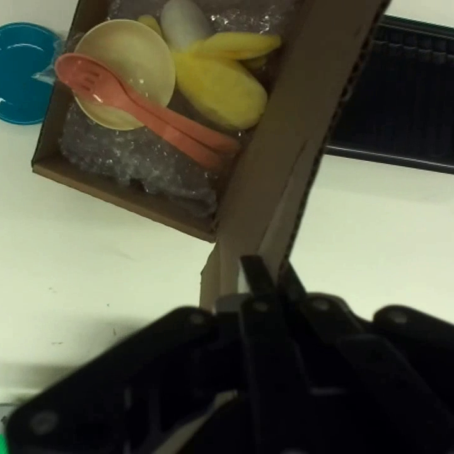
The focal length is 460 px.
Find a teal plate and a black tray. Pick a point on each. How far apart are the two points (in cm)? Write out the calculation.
Teal plate: pixel (16, 72), depth ≈ 45.8 cm
Black tray: pixel (420, 94), depth ≈ 48.6 cm
Gap across the image ≈ 41.5 cm
Depth gap = 48.6 - 45.8 = 2.8 cm
Straight-line distance = √(gap across the image² + depth gap²) = √(41.5² + 2.8²) = 41.6 cm
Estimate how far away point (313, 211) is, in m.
0.490
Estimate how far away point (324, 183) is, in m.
0.490
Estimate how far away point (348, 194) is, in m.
0.492
